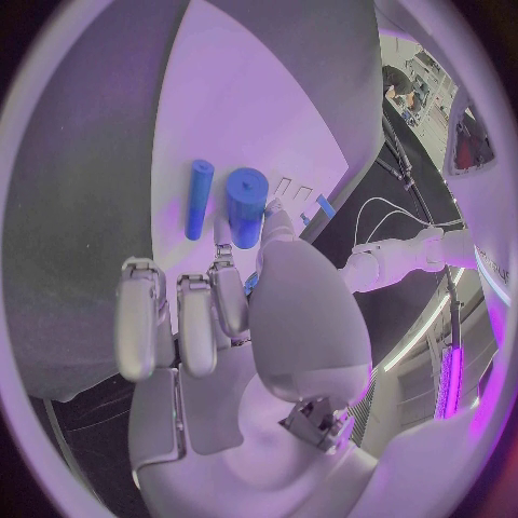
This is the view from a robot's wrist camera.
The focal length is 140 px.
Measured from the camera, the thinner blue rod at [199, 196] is 3.4 inches away.
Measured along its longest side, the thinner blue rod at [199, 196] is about 1.9 inches.
